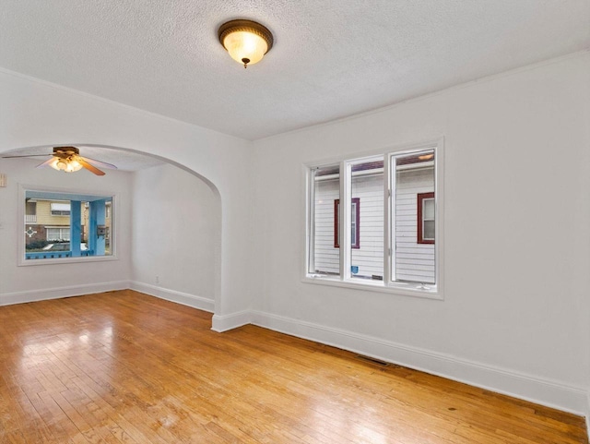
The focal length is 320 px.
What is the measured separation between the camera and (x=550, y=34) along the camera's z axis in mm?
2195

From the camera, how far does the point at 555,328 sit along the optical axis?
2523mm

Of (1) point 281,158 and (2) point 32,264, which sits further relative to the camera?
(2) point 32,264

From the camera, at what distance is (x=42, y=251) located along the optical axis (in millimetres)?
6375

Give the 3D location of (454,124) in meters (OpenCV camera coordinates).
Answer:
(1.49, -0.91, 3.01)

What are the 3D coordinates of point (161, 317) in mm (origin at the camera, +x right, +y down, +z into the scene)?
(-2074, 1478, 5051)

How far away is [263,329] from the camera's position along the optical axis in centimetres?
450

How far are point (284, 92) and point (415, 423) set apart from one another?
296cm

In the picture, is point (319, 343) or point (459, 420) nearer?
point (459, 420)

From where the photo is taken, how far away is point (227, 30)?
2.07 metres

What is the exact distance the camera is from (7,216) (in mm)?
5785

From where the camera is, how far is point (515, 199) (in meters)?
2.70

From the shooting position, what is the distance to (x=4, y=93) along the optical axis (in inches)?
104

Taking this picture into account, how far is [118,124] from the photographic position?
3.37 metres

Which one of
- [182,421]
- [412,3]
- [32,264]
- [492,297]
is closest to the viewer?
[412,3]

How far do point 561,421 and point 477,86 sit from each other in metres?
2.71

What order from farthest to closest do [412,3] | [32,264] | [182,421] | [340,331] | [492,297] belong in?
[32,264] > [340,331] > [492,297] > [182,421] > [412,3]

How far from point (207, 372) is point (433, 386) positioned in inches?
82.3

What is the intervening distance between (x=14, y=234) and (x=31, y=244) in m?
0.40

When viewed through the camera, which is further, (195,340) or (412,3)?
(195,340)

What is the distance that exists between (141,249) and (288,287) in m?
4.17

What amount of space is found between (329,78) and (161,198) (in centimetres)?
474

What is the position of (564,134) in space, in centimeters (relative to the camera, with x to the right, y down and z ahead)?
(207, -67, 249)
